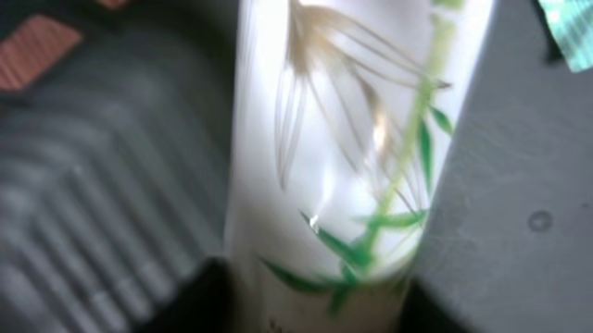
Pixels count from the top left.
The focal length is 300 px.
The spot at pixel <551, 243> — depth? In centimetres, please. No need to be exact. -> about 9 cm
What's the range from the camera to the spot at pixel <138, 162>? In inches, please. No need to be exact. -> about 4 in
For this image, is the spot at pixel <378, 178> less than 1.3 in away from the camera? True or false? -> false
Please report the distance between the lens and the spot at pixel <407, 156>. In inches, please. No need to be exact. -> about 3 in
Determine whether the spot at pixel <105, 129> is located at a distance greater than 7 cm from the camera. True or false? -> true
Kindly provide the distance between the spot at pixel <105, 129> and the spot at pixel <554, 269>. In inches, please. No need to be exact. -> about 6 in
